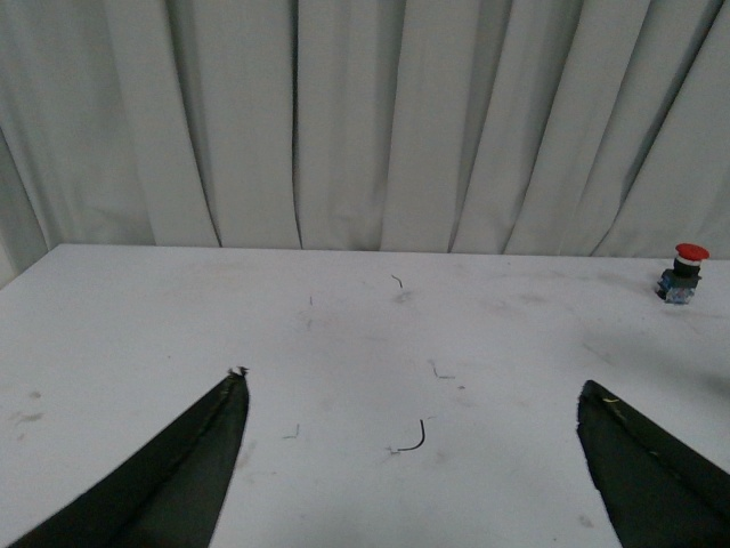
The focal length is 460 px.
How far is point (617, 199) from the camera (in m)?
0.646
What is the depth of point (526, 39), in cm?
52.6
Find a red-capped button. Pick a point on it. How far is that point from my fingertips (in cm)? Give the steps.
Where the fingertips would meet: at (405, 376), depth ≈ 10.2 cm
Red-capped button: at (690, 251), depth ≈ 58.9 cm
Ahead = object depth - fingertip depth = 58.9 - 10.2 = 48.7 cm
Right of the fingertips ≈ 41.5 cm
Down from the fingertips ≈ -5.9 cm
Straight-line distance = √(ahead² + right² + down²) = √(48.7² + 41.5² + (-5.9)²) = 64.3 cm
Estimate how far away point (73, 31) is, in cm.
52.1
